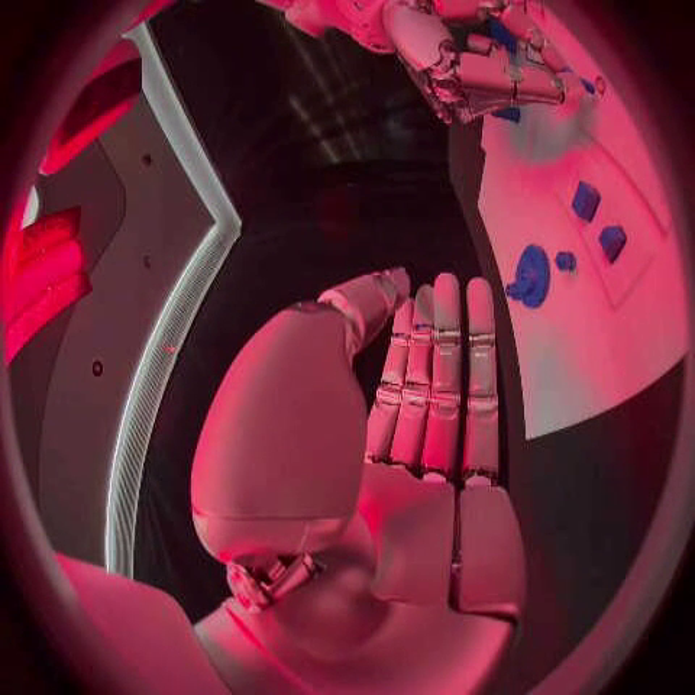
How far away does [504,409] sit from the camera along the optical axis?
278 millimetres

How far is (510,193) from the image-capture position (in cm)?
20.6

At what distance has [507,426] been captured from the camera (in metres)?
0.261

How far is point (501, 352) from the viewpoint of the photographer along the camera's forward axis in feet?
0.989
